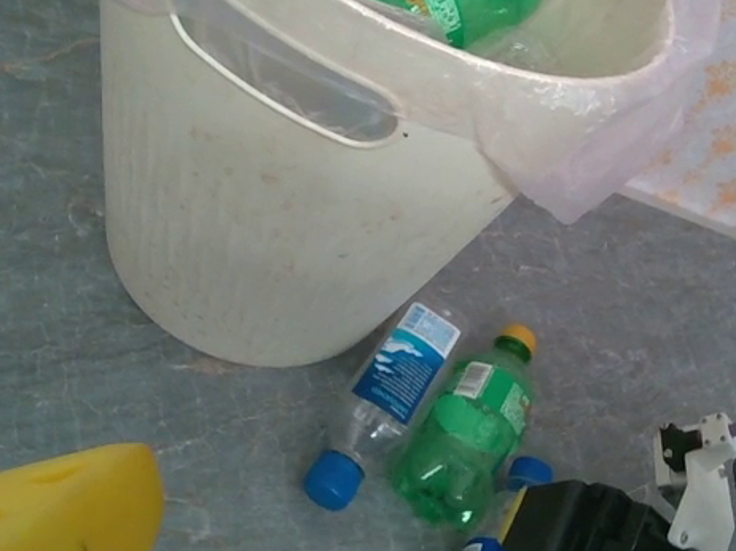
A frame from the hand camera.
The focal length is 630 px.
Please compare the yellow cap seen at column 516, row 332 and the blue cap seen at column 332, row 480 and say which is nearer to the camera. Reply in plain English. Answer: Of the yellow cap seen at column 516, row 332 and the blue cap seen at column 332, row 480, the camera is closer to the blue cap.
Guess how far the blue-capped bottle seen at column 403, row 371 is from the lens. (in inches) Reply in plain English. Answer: The blue-capped bottle seen at column 403, row 371 lies at roughly 16.1 inches from the camera.
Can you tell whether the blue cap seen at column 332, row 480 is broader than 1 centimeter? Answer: Yes
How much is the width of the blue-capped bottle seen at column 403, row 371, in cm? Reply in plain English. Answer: Width-wise, the blue-capped bottle seen at column 403, row 371 comes in at 4.5 centimeters.
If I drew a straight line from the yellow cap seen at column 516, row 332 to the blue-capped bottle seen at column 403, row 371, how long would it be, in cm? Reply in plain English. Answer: Straight-line distance, the yellow cap seen at column 516, row 332 to the blue-capped bottle seen at column 403, row 371: 11.3 centimeters.
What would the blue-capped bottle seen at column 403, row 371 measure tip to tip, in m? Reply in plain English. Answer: The span of the blue-capped bottle seen at column 403, row 371 along its longest direction is 0.160 meters.
